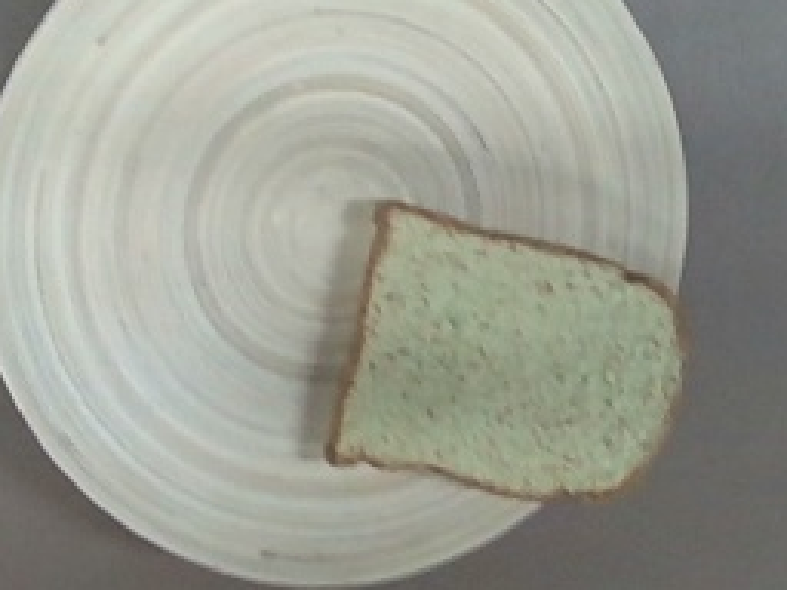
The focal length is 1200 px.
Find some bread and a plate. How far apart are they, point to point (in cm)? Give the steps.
Bread: at (514, 367), depth: about 51.7 cm
Plate: at (324, 38), depth: about 49.4 cm
Difference in the image plane: about 16.0 cm
Depth difference = 51.7 - 49.4 = 2.3 cm
Distance = sqrt(difference in the image plane^2 + depth difference^2) = sqrt(16.0^2 + 2.3^2) = 16.2 cm
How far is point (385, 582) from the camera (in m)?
0.585
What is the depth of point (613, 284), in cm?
51.3
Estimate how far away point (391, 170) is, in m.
0.523
